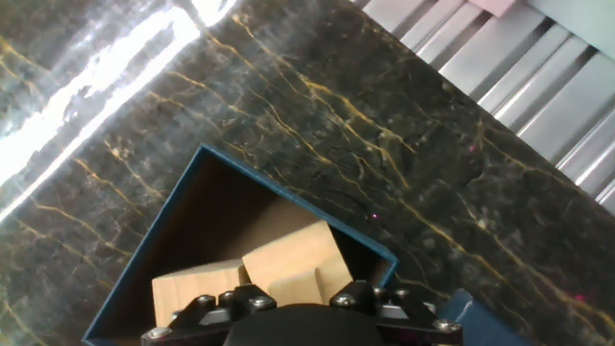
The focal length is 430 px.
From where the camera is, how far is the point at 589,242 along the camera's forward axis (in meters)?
0.328

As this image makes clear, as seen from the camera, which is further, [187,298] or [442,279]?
[442,279]

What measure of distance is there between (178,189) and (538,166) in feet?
0.873

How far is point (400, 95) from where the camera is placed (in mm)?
344

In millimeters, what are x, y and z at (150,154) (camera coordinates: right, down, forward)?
(-128, -12, 349)

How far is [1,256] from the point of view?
34.8 cm

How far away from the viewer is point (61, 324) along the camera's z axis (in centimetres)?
34.2

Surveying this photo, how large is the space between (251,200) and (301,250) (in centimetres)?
7.8

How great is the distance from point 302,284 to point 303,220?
0.282 feet

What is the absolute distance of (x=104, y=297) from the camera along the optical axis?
34.2 centimetres

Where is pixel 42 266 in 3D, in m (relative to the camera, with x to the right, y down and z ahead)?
(-0.213, 0.077, 0.346)

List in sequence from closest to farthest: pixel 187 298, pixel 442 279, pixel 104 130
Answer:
pixel 187 298
pixel 442 279
pixel 104 130

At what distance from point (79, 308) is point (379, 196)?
25.1 cm

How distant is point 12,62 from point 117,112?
10.1 centimetres

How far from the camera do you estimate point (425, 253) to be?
333mm

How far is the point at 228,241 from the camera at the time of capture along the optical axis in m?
0.338

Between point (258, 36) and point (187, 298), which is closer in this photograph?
point (187, 298)

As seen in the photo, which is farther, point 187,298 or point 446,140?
point 446,140

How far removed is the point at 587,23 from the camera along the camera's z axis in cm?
34.0

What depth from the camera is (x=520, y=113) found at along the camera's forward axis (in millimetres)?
339

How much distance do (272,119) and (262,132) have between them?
0.013 meters

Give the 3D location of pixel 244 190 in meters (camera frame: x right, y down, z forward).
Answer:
(-0.052, 0.017, 0.340)

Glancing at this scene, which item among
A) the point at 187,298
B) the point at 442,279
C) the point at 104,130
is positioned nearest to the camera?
the point at 187,298
